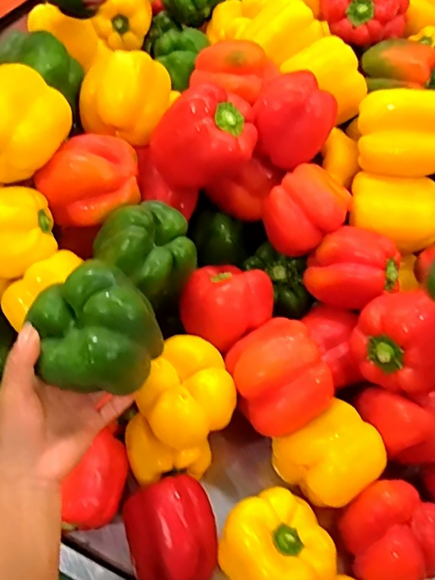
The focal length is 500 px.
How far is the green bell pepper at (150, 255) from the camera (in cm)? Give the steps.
Edges: (108, 215), (187, 280)
Actual size ≈ 9.9 cm
Size in the image = √((187 − 108)² + (280 − 215)²) = 102 px
Distance = focal length × actual size / size in the image = 500 × 9.9 / 102 = 48.5 cm
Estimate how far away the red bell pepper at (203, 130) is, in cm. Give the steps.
Edges: (151, 137), (258, 137)
Actual size ≈ 10.6 cm
Size in the image = 258 − 151 = 107 px
Distance = focal length × actual size / size in the image = 500 × 10.6 / 107 = 49.5 cm
